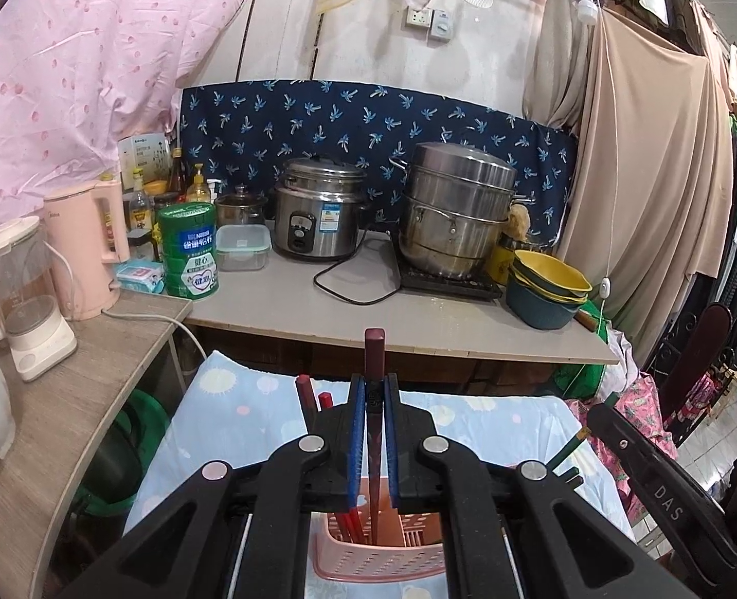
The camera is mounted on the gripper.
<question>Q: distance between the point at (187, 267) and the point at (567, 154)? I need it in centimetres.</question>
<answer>Measured point to point, the point at (187, 267) and the point at (567, 154) are 123.0 centimetres apart.</answer>
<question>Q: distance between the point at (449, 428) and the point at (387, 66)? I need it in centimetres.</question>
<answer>Measured point to point, the point at (449, 428) and the point at (387, 66) are 111.8 centimetres apart.</answer>
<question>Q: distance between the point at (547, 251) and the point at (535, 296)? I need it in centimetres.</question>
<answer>Measured point to point, the point at (547, 251) and the point at (535, 296) are 40.7 centimetres apart.</answer>
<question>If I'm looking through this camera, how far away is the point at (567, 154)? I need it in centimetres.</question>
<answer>The distance from the camera to the point at (567, 154) is 89.9 centimetres.</answer>
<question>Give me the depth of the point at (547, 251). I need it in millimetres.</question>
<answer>In camera coordinates, the point at (547, 251) has a depth of 987 millimetres.</answer>
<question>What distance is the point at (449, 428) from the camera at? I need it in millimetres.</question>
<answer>Measured from the camera, the point at (449, 428) is 449 millimetres away.</answer>
